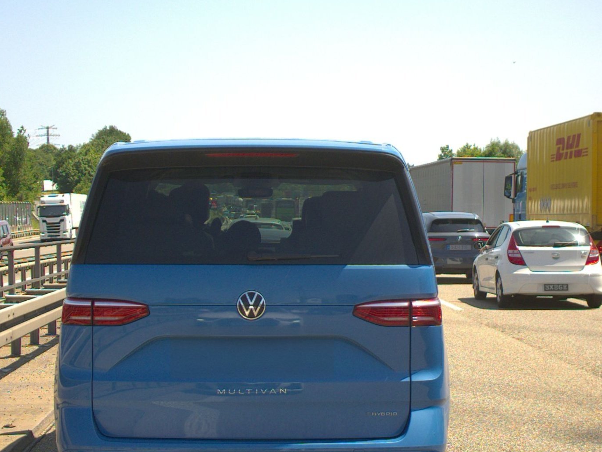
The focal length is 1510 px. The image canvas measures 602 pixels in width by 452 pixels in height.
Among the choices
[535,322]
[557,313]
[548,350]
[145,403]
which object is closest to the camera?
[145,403]

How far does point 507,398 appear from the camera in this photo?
497 inches

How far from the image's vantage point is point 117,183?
6.92m

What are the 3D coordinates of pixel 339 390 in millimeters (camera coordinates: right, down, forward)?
(174, 734, 6795)

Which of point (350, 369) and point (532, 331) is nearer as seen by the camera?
point (350, 369)

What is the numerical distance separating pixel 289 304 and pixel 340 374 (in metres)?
0.39

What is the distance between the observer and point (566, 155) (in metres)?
39.3

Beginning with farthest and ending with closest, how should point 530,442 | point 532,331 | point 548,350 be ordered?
point 532,331 → point 548,350 → point 530,442

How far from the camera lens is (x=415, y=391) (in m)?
6.82

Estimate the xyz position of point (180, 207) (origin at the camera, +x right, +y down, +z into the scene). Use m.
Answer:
(-0.59, -0.09, 7.42)

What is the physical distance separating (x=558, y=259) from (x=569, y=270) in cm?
25

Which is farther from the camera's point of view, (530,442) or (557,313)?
(557,313)

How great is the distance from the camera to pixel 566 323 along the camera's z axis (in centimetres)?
2206

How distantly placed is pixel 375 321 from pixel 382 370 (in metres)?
0.22

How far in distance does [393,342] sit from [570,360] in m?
9.74

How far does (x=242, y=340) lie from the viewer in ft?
22.3

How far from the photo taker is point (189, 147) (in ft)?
24.5

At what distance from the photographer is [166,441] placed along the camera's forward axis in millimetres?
6813

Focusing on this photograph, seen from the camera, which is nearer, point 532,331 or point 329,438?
point 329,438

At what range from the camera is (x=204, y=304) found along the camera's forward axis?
679cm

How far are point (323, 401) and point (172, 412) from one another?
0.68 m

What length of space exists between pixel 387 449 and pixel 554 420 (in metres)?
4.76

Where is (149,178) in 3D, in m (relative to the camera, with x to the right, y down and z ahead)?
(-0.69, -0.22, 6.92)
